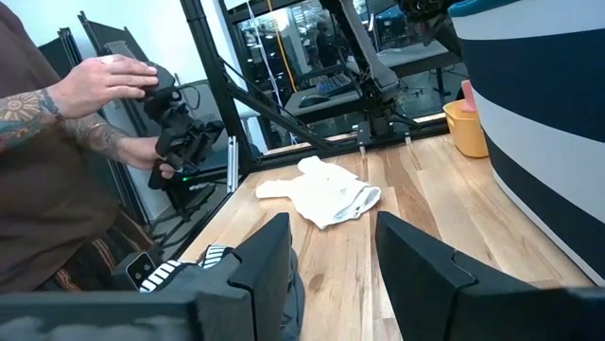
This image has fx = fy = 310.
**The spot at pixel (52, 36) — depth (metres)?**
2.479 metres.

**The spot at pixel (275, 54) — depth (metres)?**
3.509 metres.

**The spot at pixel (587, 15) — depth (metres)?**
0.149 metres.

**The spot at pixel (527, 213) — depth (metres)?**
0.355 metres.

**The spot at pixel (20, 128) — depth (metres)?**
0.455 metres.

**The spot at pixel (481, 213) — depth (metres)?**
0.402 metres.

